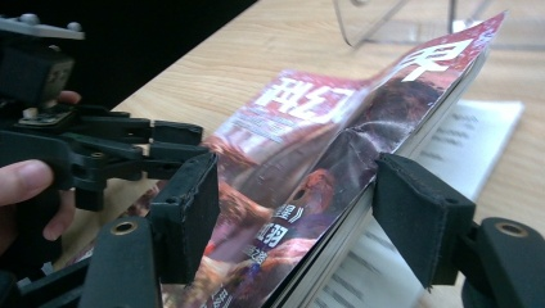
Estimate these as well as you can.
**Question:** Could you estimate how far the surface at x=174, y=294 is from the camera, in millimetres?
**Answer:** I'd say 148 millimetres.

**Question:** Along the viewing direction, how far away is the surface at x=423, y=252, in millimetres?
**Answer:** The depth is 74 millimetres.

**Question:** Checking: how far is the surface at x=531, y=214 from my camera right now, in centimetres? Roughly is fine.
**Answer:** Roughly 12 centimetres from the viewpoint.

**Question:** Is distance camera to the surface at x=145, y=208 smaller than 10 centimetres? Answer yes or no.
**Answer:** no

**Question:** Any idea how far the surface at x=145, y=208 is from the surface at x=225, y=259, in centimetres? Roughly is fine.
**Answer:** About 9 centimetres apart.

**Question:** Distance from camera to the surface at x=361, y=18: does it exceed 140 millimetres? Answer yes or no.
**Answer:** yes

